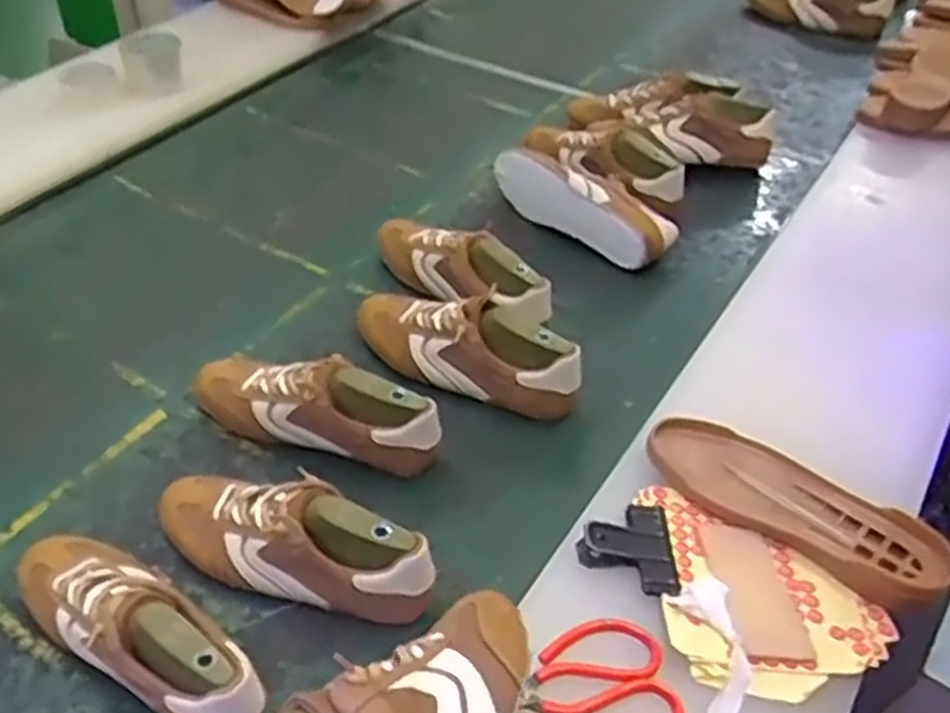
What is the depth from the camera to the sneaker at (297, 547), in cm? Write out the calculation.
Edge pixels: (158, 502), (435, 570)
True span parallel to the image plane ≈ 25.0 cm
Span in pixels = √((435 − 158)² + (570 − 502)²) = 285 px
Focal length ≈ 860 px
Distance = focal length × true span ÷ span in pixels = 860 × 25.0 ÷ 285 = 75.4 cm
